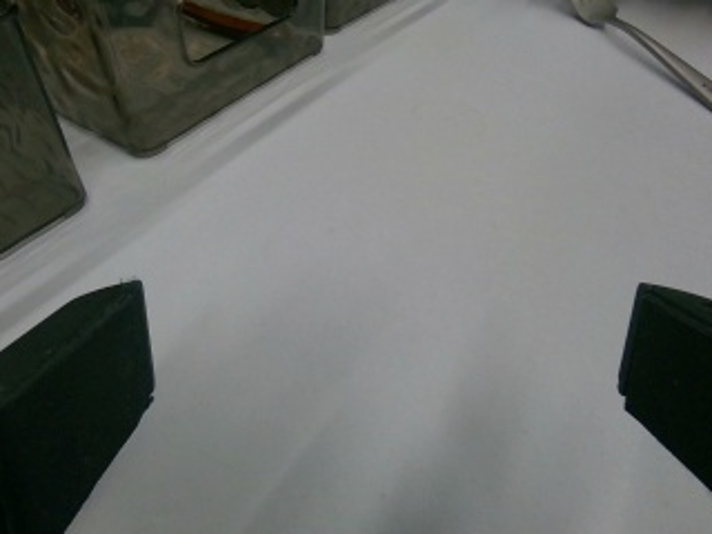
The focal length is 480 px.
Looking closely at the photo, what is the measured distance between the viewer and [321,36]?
296 mm

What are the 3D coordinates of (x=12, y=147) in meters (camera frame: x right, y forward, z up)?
(-0.118, 0.161, 0.041)

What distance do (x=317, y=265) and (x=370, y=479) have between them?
8.0 cm

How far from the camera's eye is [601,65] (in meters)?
0.318

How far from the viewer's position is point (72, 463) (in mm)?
67

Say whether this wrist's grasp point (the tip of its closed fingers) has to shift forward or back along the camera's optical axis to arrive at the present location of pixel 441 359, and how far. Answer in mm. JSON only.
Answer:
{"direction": "forward", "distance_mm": 45}

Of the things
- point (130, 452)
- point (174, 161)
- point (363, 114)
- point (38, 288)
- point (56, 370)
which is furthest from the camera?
point (363, 114)

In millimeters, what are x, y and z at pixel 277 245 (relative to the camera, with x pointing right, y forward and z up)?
(-31, 189, 8)

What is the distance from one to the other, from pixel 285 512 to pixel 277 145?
0.167 m

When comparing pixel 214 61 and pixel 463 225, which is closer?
pixel 463 225

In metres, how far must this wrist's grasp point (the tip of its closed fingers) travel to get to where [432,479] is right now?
0.057

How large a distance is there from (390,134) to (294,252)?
3.75 inches

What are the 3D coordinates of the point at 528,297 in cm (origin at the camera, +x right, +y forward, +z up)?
(6.3, 17.9, -1.1)

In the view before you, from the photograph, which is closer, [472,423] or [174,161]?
[472,423]

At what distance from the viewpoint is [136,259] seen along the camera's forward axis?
180 mm

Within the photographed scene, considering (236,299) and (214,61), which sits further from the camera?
(214,61)

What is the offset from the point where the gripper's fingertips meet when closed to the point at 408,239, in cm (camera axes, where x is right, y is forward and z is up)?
(1.4, 8.3, 1.8)

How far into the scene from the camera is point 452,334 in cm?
16.5

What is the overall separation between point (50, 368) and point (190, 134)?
0.642 feet

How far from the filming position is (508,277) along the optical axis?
0.606 feet

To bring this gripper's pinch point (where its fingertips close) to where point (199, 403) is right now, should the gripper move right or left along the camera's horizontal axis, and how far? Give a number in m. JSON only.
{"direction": "left", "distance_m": 0.054}

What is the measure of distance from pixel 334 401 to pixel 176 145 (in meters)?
0.153

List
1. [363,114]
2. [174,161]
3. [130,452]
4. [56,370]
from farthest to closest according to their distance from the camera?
[363,114]
[174,161]
[130,452]
[56,370]

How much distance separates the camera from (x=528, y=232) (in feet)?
0.667

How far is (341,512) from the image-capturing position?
12.4 centimetres

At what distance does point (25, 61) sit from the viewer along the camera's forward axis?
152mm

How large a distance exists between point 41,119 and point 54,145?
0.011 m
